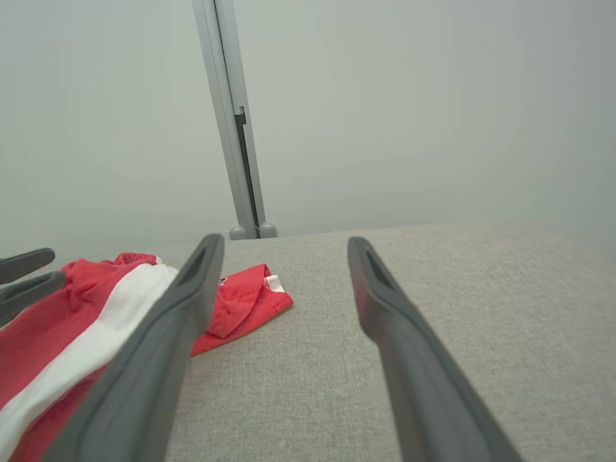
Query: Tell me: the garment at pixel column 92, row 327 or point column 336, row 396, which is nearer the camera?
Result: The garment at pixel column 92, row 327, I think.
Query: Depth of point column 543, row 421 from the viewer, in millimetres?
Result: Close to 183 millimetres.
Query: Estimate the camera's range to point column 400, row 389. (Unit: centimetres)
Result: I'd estimate 6.7 centimetres.
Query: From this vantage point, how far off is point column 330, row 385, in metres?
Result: I'd say 0.212 metres.
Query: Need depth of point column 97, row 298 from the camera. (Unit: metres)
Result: It's 0.174 metres away.
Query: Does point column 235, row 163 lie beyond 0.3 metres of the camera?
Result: yes
